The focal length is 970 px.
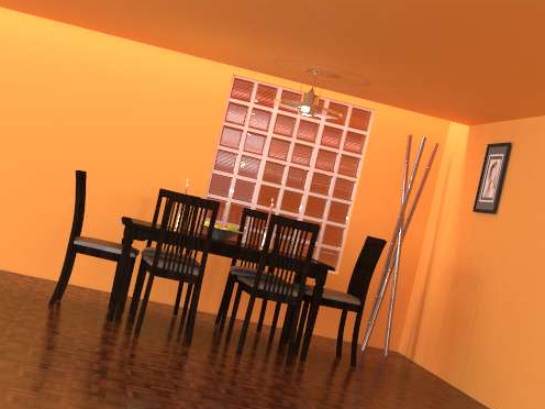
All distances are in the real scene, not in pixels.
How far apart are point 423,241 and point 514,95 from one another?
7.35ft

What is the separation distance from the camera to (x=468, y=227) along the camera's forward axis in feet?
21.2

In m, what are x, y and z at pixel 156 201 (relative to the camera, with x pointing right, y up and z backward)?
(-0.83, 0.02, -6.96)

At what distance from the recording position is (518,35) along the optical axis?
3.87 metres

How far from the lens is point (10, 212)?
6.79m

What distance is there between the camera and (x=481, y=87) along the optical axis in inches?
205

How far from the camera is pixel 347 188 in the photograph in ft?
23.6

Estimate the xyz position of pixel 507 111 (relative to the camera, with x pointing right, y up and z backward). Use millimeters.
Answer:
(1410, 558, -5841)

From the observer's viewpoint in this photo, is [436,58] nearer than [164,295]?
Yes

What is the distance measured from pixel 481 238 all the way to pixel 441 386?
0.98 metres

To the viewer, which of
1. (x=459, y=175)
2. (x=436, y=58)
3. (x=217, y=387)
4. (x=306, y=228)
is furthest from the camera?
(x=459, y=175)

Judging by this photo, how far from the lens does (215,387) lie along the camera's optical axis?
14.1 ft

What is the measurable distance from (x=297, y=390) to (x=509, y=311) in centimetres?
153

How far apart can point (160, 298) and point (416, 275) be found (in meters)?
1.90

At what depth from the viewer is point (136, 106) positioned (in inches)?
272

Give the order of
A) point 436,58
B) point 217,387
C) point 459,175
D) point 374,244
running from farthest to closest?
point 459,175 → point 374,244 → point 436,58 → point 217,387

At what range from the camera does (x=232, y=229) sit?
19.4 ft

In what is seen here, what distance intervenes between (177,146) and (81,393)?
3.52 metres

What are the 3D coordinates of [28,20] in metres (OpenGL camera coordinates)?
(-1.69, 1.28, -6.77)

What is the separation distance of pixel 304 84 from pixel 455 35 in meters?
2.60

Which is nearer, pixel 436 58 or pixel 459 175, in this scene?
pixel 436 58

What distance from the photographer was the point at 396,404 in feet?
16.2

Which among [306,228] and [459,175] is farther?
[459,175]
